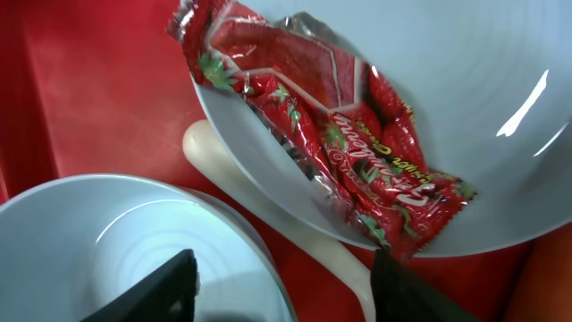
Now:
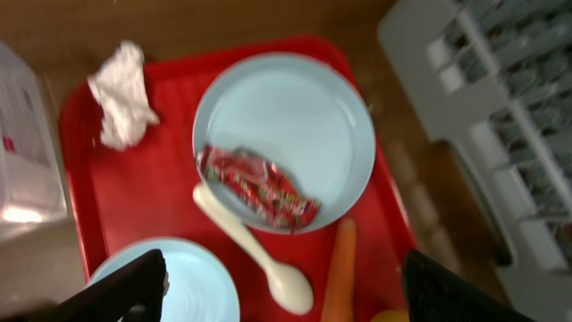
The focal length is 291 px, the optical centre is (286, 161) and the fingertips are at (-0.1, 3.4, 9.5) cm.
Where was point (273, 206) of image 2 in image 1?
[356, 174]
